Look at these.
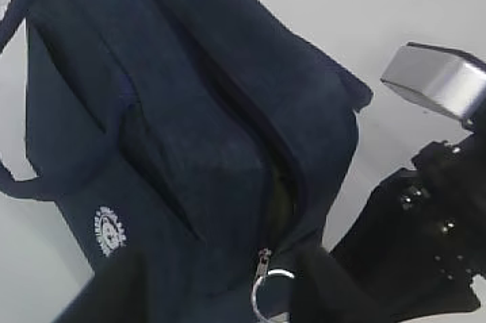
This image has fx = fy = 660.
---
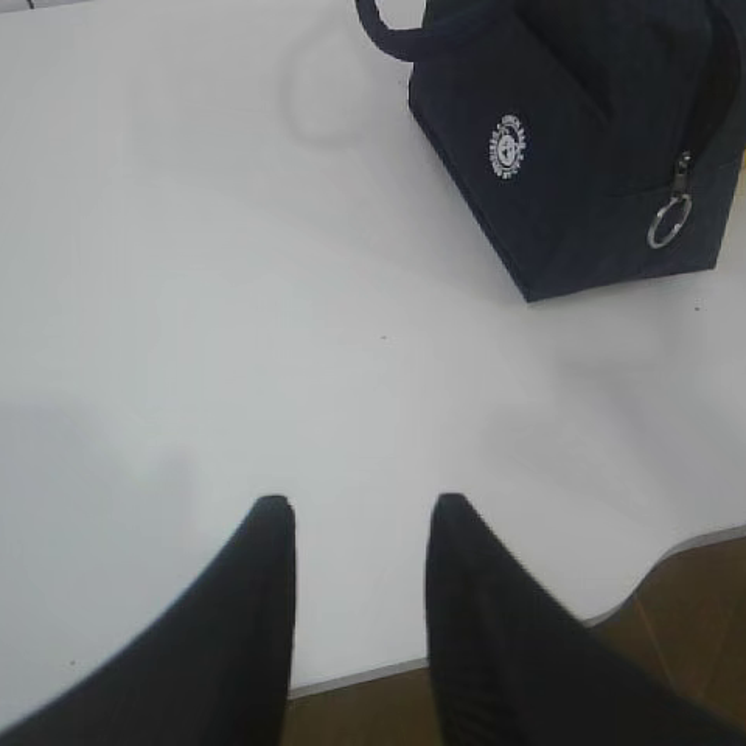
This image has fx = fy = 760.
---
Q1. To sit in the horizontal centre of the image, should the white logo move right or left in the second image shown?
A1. Left.

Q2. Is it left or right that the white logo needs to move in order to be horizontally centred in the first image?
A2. Right.

